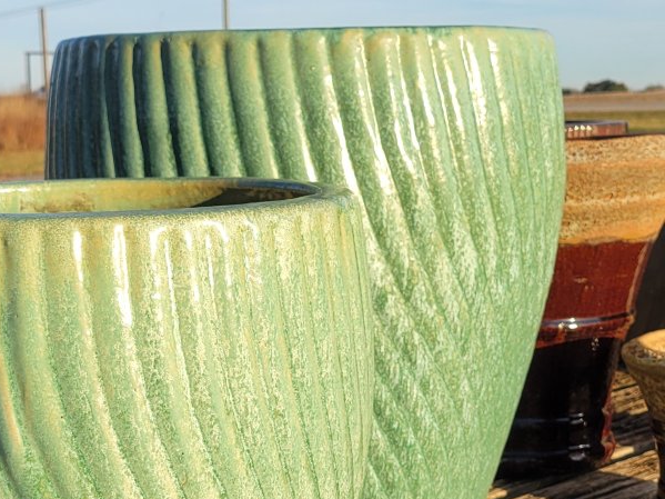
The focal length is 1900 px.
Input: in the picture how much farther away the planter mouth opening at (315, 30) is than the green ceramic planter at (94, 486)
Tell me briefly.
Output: 0.35 m farther.
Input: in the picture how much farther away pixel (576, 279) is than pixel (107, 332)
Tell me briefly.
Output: 1.07 m farther.
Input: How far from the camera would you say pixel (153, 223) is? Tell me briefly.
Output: Close to 1.53 m.
